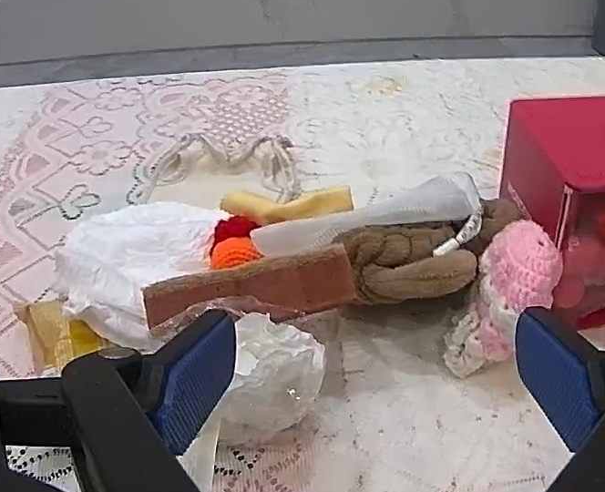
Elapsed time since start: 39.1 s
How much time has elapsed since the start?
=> 39.1 s
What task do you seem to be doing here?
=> Possibly picking up or sorting items on a table
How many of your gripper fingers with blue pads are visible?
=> Two blue-padded gripper fingers are visible.
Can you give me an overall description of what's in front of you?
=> A row of mixed soft items and crumpled white material is piled on a table with a lacy pink and white patterned cover. Among them are a brown knotted plush item, a pink and white crocheted piece, a reddish-brown block-like strip and a drawstring bag lying behind. A red box stands on the right, and your two gripper fingers with blue pads reach in from the bottom.
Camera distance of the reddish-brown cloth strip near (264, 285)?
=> approximately 331 millimetres
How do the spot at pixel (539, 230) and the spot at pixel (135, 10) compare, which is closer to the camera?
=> the spot at pixel (539, 230)
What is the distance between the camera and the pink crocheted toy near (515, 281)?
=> approximately 328 millimetres
